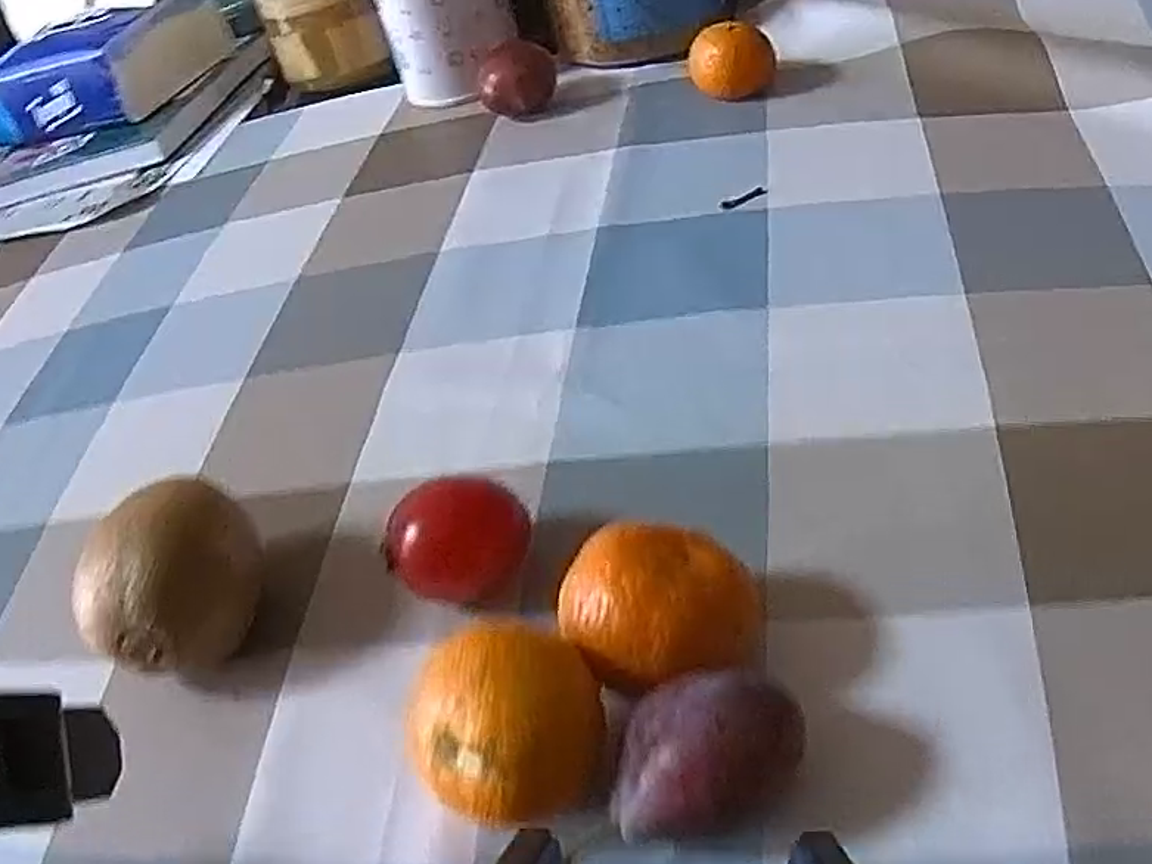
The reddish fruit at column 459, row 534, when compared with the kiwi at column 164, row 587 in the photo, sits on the right.
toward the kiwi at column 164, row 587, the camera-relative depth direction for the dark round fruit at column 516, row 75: closer
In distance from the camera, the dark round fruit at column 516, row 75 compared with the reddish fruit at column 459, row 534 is farther.
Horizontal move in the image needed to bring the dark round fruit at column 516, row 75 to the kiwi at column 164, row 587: left.
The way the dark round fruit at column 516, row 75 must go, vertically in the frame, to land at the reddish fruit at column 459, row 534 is down.
